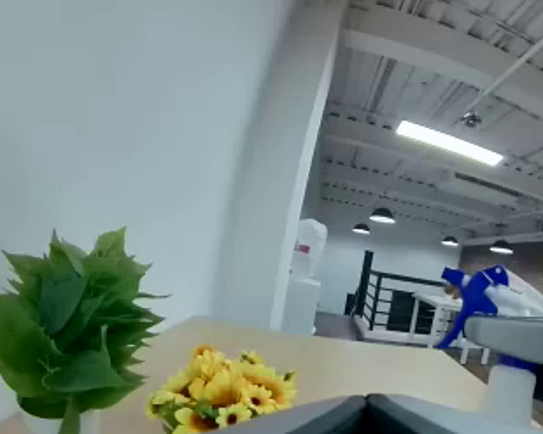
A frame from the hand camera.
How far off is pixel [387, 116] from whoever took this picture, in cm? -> Around 287 centimetres.
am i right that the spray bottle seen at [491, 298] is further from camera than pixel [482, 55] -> No.
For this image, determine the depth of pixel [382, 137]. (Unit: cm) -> Around 321 centimetres.
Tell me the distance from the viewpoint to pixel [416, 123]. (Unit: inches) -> Around 82 inches.
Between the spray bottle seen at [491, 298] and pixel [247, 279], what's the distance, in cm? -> Around 118 centimetres.
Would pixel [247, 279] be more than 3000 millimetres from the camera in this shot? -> No.
